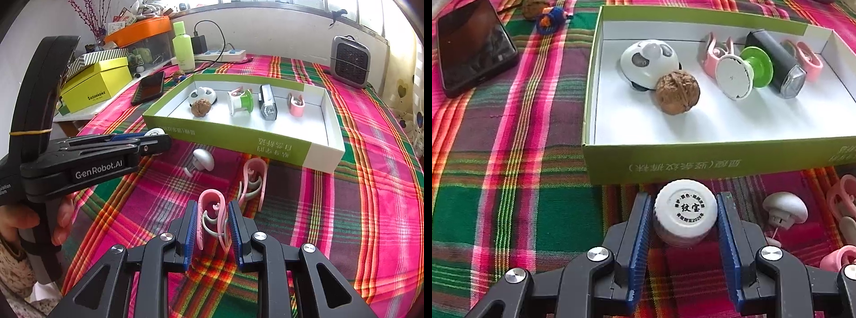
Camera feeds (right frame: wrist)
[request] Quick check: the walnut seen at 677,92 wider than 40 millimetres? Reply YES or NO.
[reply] NO
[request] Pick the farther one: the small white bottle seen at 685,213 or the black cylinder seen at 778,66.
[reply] black cylinder
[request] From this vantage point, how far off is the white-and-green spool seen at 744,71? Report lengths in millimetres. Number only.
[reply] 183
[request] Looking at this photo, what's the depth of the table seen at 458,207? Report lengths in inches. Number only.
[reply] 4.6
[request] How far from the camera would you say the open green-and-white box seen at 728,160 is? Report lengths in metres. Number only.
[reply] 0.143
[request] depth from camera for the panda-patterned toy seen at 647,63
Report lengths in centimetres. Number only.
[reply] 18.9
